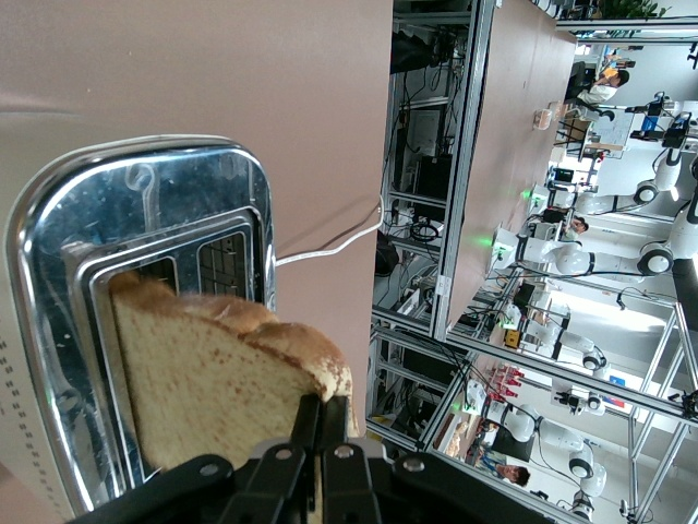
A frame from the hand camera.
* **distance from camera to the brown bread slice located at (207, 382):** 182 mm
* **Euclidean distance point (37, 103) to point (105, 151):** 185 mm
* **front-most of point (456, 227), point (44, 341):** point (44, 341)
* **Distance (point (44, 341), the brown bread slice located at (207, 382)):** 71 mm
